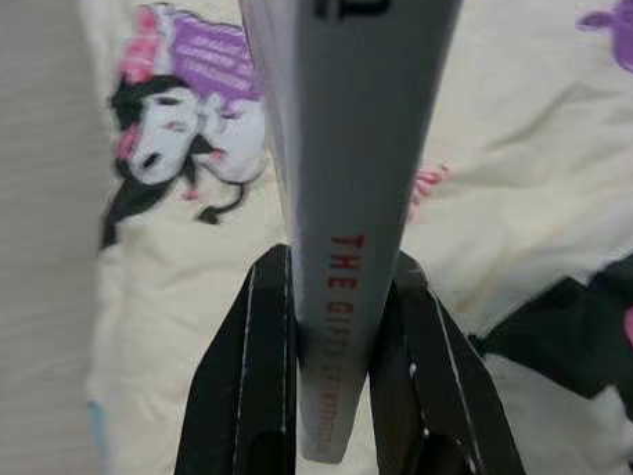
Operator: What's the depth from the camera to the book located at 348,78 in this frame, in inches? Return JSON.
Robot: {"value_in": 2.0}
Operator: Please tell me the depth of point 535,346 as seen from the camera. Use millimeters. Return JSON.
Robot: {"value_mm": 320}
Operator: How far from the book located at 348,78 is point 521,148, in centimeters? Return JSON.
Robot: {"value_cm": 37.8}
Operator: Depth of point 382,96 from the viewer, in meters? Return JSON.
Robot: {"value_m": 0.053}
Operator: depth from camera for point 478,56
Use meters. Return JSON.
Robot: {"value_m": 0.435}
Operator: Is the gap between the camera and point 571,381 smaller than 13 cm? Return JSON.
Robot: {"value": false}
